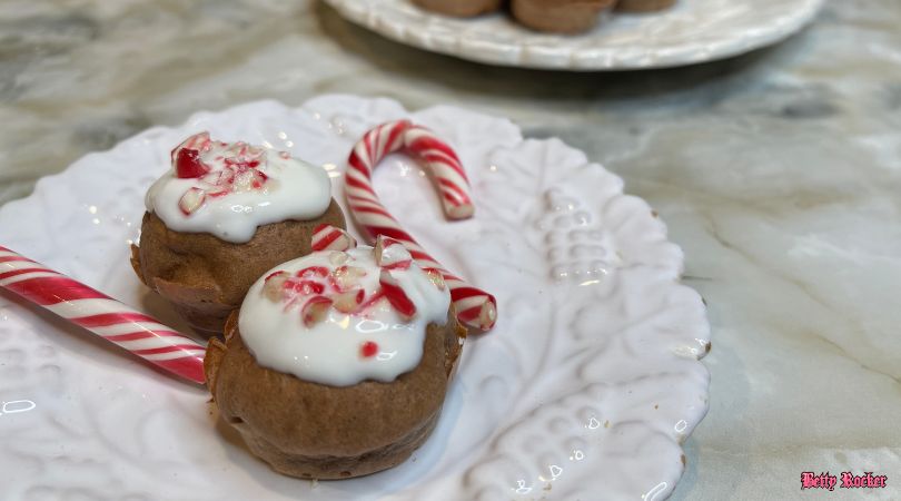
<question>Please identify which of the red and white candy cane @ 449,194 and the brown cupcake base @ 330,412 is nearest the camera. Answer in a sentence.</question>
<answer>From the camera's viewpoint, the closer of the red and white candy cane @ 449,194 and the brown cupcake base @ 330,412 is the brown cupcake base.</answer>
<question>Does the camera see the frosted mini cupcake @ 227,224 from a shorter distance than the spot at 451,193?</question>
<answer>Yes.</answer>
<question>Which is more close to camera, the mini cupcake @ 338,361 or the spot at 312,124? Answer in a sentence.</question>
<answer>Measured from the camera, the closer of the mini cupcake @ 338,361 and the spot at 312,124 is the mini cupcake @ 338,361.</answer>
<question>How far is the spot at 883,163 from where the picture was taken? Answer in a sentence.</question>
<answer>The spot at 883,163 sits 40.3cm from the camera.</answer>
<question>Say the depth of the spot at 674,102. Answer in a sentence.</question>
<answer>Along the camera's viewing axis, the spot at 674,102 is 43.6cm out.</answer>
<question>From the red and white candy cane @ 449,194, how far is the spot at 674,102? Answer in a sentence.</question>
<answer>distance from the red and white candy cane @ 449,194 to the spot at 674,102 is roughly 13.2cm</answer>
